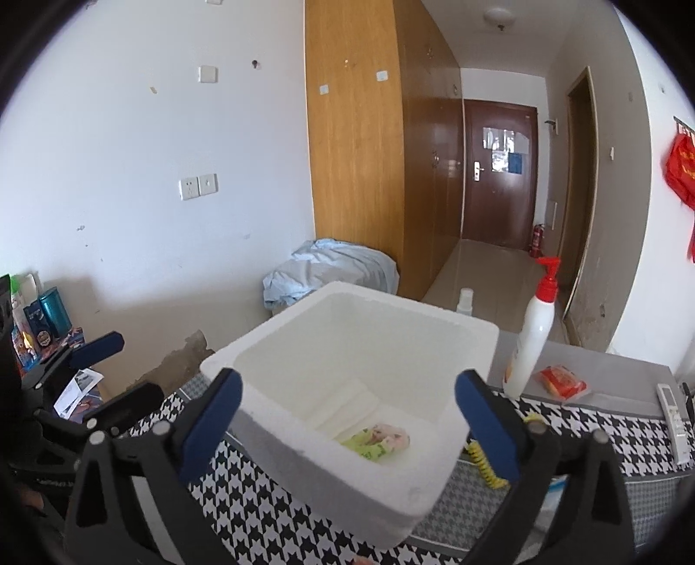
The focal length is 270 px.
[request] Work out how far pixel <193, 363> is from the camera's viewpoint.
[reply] 106.7 centimeters
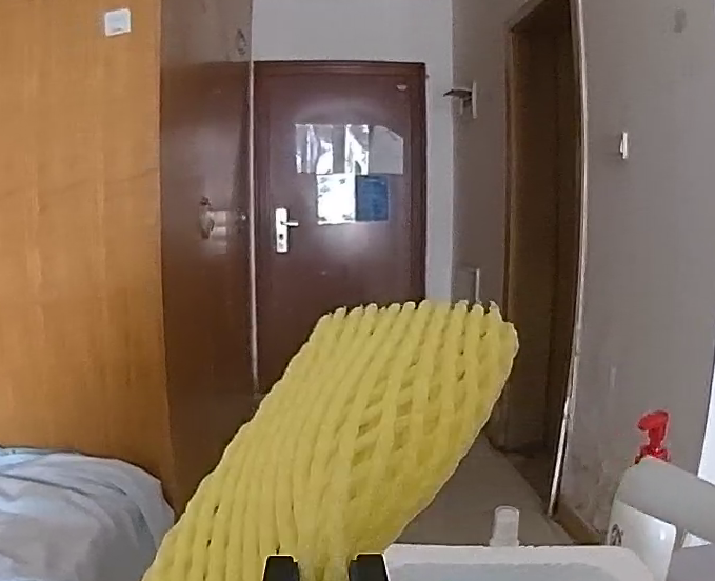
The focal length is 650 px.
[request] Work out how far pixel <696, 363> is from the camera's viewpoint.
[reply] 145.1 centimeters
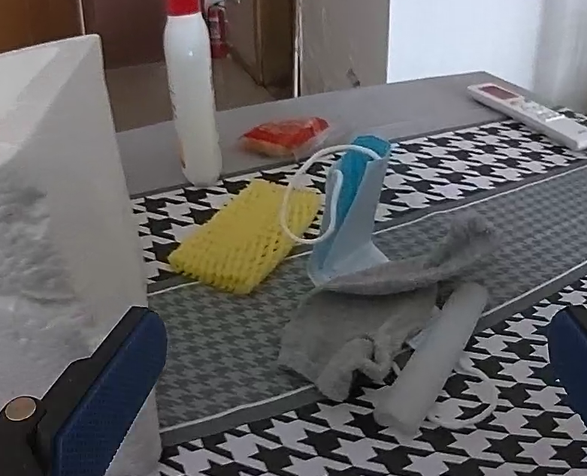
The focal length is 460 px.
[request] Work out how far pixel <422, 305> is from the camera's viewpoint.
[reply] 26.1 centimeters
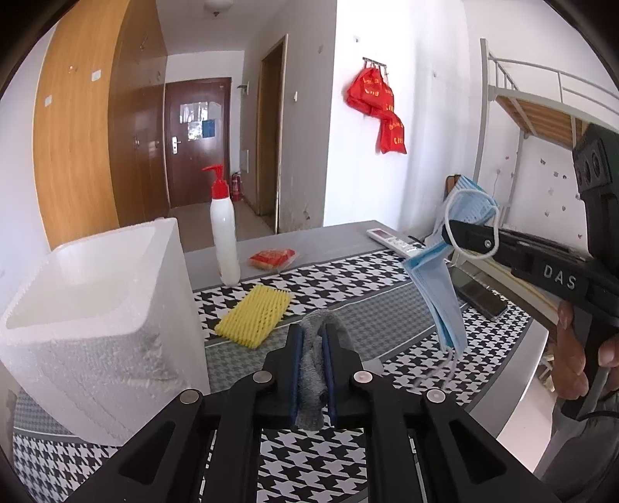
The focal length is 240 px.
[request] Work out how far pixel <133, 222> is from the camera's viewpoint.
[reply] 129.5 centimeters
